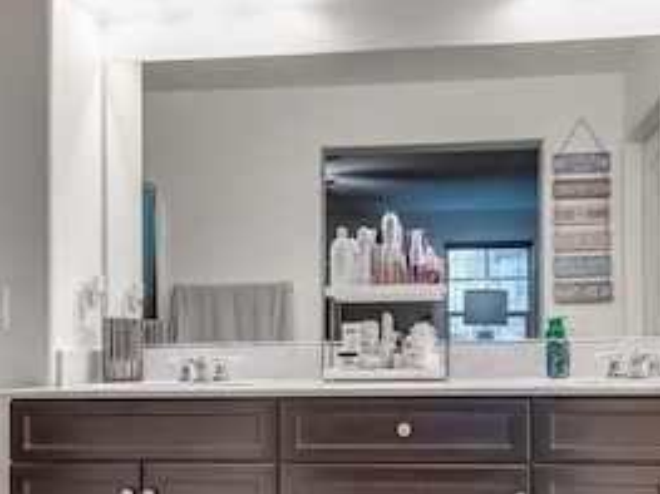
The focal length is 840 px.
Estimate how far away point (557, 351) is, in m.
2.48
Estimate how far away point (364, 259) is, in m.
2.62
